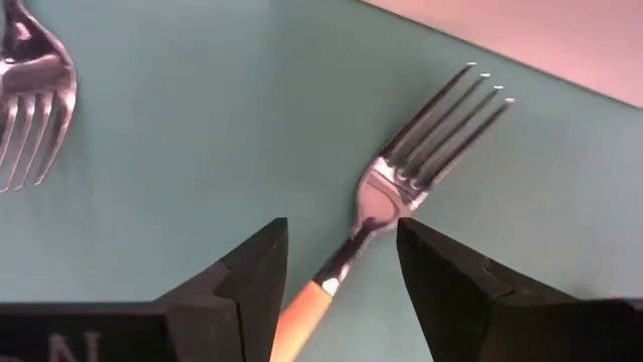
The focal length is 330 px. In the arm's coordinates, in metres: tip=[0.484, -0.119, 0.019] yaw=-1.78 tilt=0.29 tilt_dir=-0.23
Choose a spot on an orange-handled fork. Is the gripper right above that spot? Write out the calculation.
Orange-handled fork: pixel (397, 205)
Going straight down, the gripper lands at: (347, 223)
Error right in the image ~ 0.019 m
Error up in the image ~ 0.007 m
Image right, in the arm's axes = (cos(yaw), sin(yaw)) = (cos(-1.78), sin(-1.78)) = (-0.208, -0.978)
Image up, in the arm's axes = (-sin(yaw), cos(yaw)) = (0.978, -0.208)
Move = error right * image right + error up * image up = 0.019 * (-0.208, -0.978) + 0.007 * (0.978, -0.208) = (0.003, -0.020) m
Target = tip + move = (0.484, -0.119) + (0.003, -0.020) = (0.487, -0.139) m
Length of the move = sqrt(0.003**2 + (-0.020)**2) = 0.02022 m
Lined up (within 0.02 m)? 0.02022 >= 0.02, so no
